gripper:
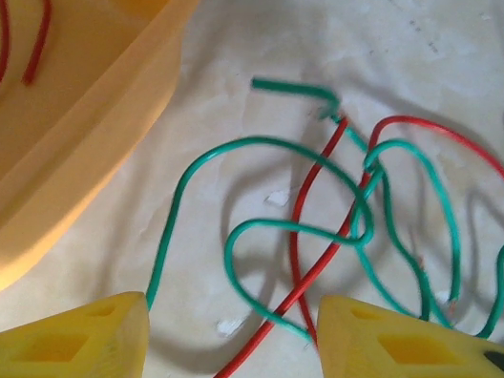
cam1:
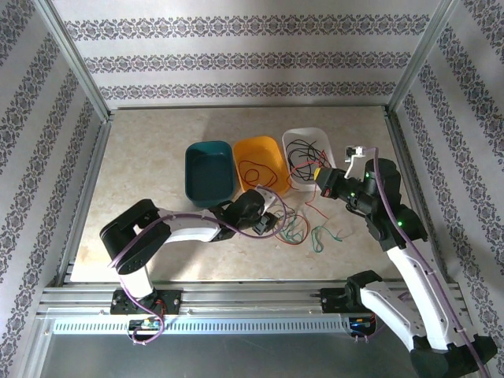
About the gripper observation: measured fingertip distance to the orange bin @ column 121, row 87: 6.1 centimetres
